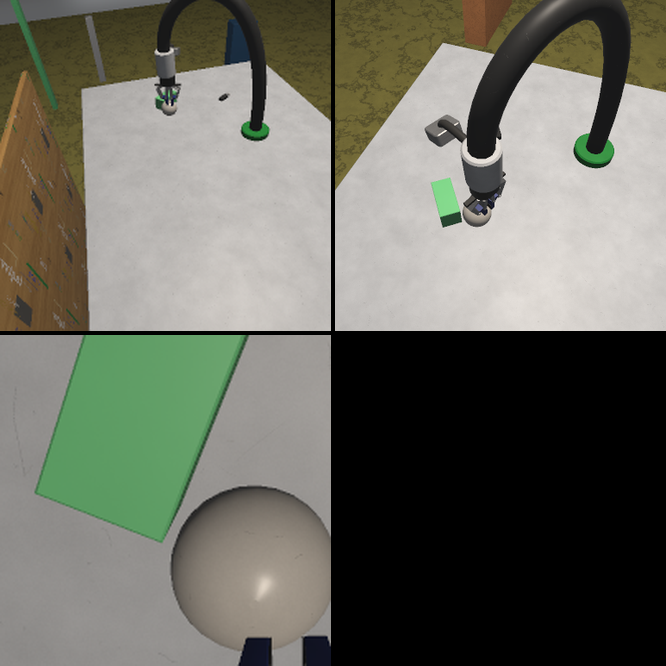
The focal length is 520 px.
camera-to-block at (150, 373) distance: 146mm.
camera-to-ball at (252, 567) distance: 147mm.
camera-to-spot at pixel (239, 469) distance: 196mm.
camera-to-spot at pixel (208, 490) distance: 200mm.
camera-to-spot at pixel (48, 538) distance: 215mm.
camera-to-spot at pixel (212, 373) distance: 143mm.
